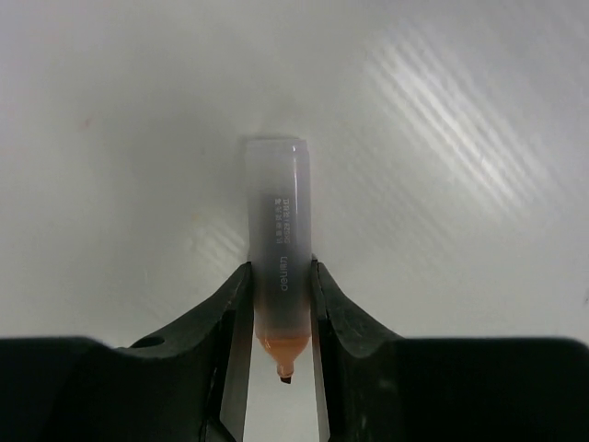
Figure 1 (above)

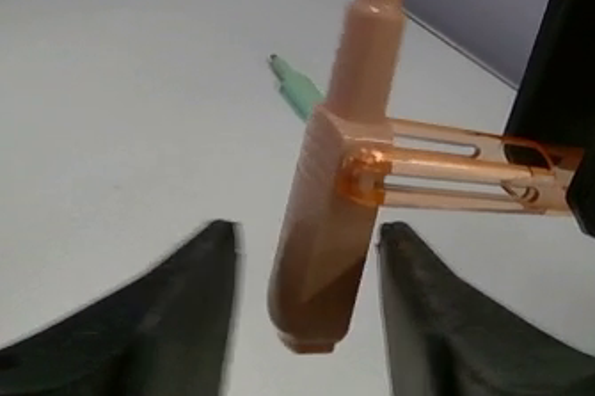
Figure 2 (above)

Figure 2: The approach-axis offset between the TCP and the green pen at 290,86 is 32.8 cm.
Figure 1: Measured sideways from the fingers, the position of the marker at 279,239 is 0.1 cm left.
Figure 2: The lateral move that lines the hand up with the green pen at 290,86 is 2.7 cm left.
